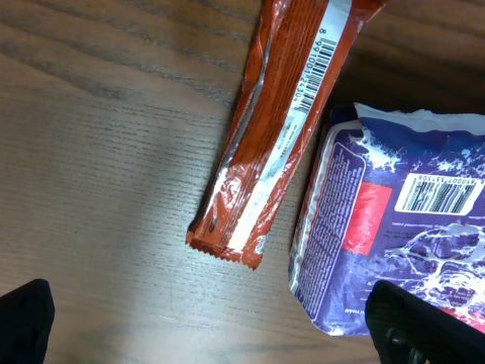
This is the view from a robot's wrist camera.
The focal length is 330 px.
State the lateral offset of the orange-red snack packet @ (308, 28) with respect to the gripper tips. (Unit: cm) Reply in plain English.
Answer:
Relative to the jaws, the side-to-side position of the orange-red snack packet @ (308, 28) is 4.2 cm right.
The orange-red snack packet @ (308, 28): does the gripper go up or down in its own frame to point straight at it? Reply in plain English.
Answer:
To aim directly at the orange-red snack packet @ (308, 28), the end effector must shift, in its own frame, up.
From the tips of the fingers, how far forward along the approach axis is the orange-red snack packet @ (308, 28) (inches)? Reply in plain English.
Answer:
The gripper's remaining advance to be level with the orange-red snack packet @ (308, 28) is 3.1 in.
